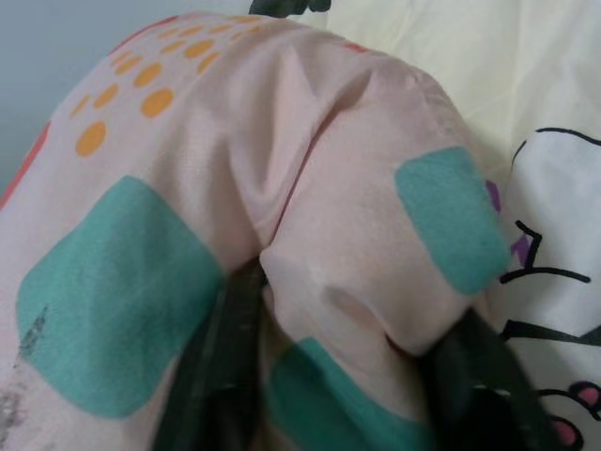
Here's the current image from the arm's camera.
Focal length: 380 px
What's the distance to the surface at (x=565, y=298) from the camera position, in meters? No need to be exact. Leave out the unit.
0.11
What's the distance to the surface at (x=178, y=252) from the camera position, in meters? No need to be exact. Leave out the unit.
0.08
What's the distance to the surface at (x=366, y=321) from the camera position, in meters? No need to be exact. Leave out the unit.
0.07
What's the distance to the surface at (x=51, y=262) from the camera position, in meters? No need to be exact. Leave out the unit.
0.09
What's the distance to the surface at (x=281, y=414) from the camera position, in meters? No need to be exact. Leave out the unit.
0.07
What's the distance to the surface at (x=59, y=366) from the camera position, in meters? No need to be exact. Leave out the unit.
0.07
